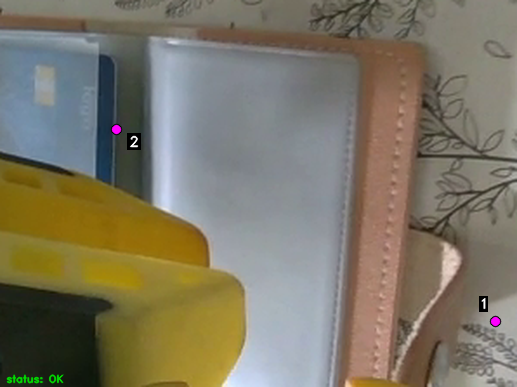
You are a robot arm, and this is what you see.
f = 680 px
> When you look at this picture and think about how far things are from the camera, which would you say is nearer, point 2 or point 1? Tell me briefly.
Between point 2 and point 1, the one that comes first in depth is point 1.
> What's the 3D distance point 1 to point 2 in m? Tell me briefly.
Taking depth into account, point 1 and point 2 are 0.105 m apart.
